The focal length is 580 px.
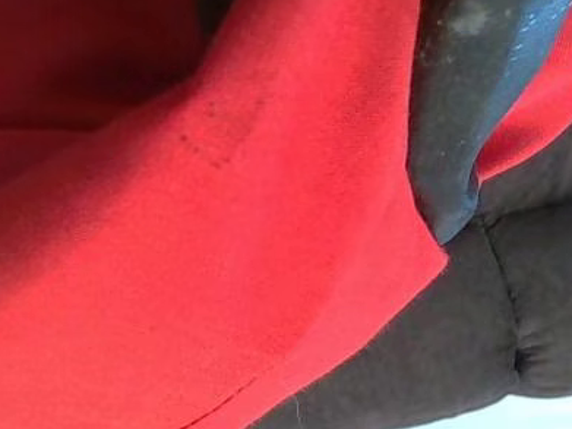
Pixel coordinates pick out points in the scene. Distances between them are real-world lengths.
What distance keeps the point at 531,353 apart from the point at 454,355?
9.6cm

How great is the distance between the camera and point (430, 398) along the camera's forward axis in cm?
62.4

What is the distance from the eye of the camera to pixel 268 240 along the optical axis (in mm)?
61

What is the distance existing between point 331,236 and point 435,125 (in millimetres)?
16

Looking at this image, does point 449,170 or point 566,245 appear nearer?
point 449,170

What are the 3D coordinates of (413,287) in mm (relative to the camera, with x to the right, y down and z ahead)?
(18, 10, 81)

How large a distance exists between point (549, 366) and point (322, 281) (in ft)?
2.183

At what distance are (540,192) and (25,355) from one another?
694 millimetres

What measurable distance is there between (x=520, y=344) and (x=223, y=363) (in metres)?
0.648

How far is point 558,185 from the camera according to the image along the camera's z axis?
67.2 cm

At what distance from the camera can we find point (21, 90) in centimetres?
8.6

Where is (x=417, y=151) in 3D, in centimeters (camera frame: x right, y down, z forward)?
(1.5, -0.7, 6.5)

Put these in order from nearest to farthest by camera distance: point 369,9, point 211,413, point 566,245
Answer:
1. point 369,9
2. point 211,413
3. point 566,245

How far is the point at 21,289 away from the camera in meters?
0.061

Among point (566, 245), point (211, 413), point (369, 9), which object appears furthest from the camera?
point (566, 245)

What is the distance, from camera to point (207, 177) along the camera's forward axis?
0.055 m

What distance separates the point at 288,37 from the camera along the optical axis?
52mm

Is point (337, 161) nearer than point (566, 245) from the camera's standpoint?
Yes

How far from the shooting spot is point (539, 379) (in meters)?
0.648

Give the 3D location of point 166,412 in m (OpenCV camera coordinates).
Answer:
(-0.016, 0.026, 0.075)

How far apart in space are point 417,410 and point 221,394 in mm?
610

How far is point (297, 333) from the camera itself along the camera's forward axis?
67 mm

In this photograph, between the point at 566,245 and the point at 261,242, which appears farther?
the point at 566,245
